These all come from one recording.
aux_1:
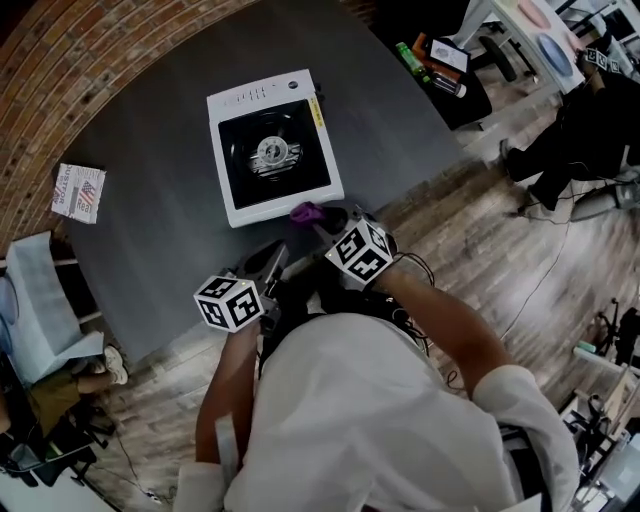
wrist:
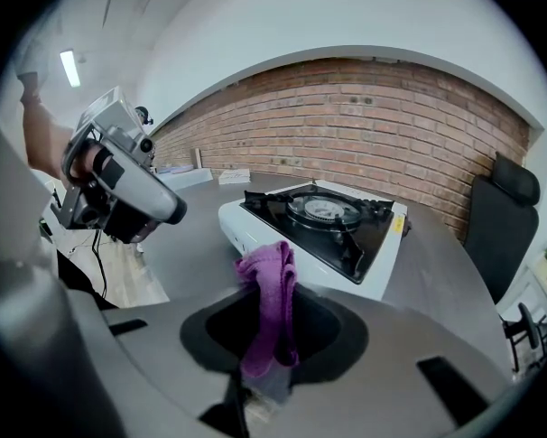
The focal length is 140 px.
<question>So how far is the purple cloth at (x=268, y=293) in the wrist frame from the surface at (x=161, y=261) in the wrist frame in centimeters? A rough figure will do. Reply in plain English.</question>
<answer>Straight line: 27 cm.</answer>
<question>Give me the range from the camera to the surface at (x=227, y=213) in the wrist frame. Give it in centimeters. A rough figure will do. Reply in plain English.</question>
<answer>About 23 cm from the camera.</answer>
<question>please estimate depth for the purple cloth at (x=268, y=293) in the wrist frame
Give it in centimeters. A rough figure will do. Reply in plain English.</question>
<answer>I'd say 7 cm.</answer>
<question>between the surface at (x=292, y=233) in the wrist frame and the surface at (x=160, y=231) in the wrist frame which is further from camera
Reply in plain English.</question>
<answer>The surface at (x=160, y=231) in the wrist frame, it's more distant.</answer>
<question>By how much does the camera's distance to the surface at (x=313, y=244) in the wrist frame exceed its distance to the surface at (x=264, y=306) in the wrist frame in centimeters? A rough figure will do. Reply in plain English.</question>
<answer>Around 8 cm, I think.</answer>
